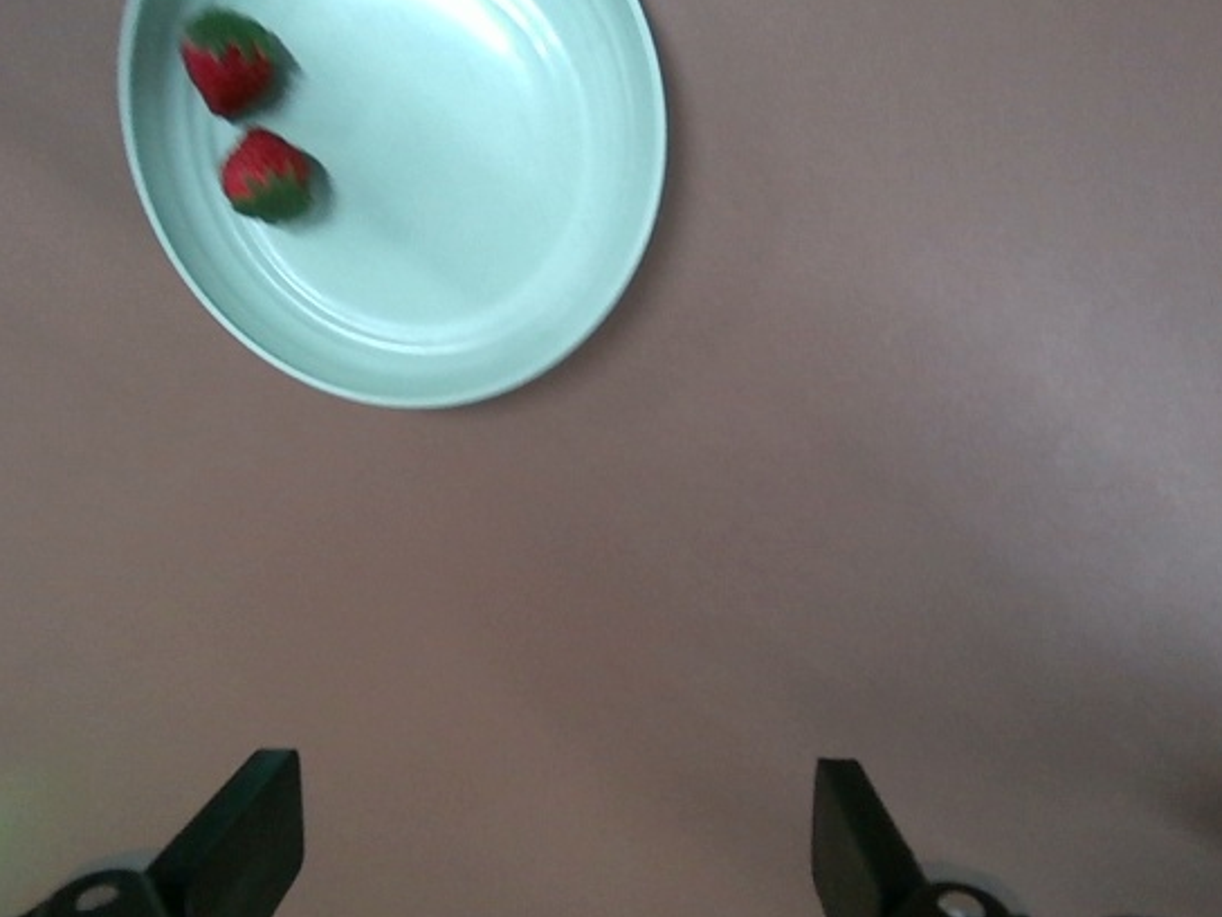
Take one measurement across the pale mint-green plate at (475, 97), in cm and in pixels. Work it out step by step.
True span: about 19.7 cm
Edge pixels: (133, 167), (663, 167)
Apparent span = 663 - 133 = 530 px
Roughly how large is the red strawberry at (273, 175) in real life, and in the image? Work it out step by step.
True span: about 3.0 cm
Edge pixels: (247, 215), (292, 147)
Apparent span = sqrt((292 - 247)^2 + (215 - 147)^2) = 82 px
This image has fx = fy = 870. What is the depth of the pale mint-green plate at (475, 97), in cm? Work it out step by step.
Distance from the camera = focal length * true span / apparent span = 870 * 19.7 / 530 = 32.3 cm
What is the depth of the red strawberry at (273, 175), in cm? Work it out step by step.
Distance from the camera = focal length * true span / apparent span = 870 * 3.0 / 82 = 31.8 cm
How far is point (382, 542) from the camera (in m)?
0.399
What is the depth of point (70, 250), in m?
0.362
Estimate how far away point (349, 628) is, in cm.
41.6
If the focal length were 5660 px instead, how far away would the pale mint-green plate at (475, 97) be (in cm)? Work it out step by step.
Distance from the camera = focal length * true span / apparent span = 5660 * 19.7 / 530 = 210.4 cm
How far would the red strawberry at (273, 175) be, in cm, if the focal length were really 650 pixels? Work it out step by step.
Distance from the camera = focal length * true span / apparent span = 650 * 3.0 / 82 = 23.8 cm
